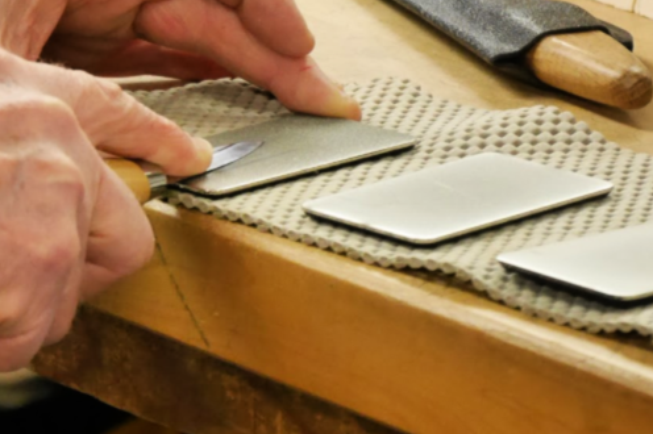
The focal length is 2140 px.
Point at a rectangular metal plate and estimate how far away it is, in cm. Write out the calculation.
Location: (457, 197)
Edges: (308, 211), (606, 182)
Apparent span = sqrt((606 - 308)^2 + (211 - 182)^2) = 299 px
Physical span ≈ 10.6 cm
Depth = focal length * physical span / apparent span = 2140 * 10.6 / 299 = 75.9 cm
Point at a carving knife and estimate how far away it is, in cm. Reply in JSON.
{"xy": [507, 24], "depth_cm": 89.0}
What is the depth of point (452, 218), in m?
0.744
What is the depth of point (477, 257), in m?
0.725
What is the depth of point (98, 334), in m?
0.836
